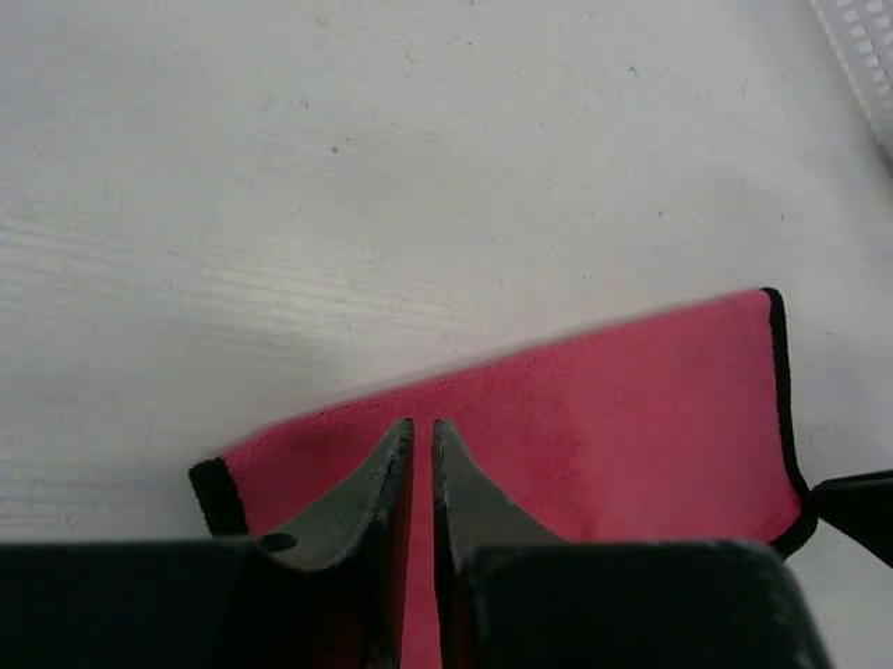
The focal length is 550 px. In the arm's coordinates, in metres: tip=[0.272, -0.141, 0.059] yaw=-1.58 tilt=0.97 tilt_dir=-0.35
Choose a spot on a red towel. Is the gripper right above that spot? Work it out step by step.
Red towel: pixel (643, 428)
Where the gripper would land: (425, 428)
Error right in the picture ≈ 0.131 m
Error up in the picture ≈ -0.011 m
Picture right, in the arm's axes = (cos(yaw), sin(yaw)) = (cos(-1.58), sin(-1.58)) = (-0.009, -1.000)
Picture up, in the arm's axes = (-sin(yaw), cos(yaw)) = (1.000, -0.009)
Move = error right × picture right + error up × picture up = 0.131 × (-0.009, -1.000) + (-0.011) × (1.000, -0.009) = (-0.012, -0.131) m
Goal = tip + move = (0.272, -0.141) + (-0.012, -0.131) = (0.260, -0.272) m
Length of the move = √((-0.012)² + (-0.131)²) = 0.132 m
Lined up (within 0.02 m)? 0.132 ≥ 0.02, so no
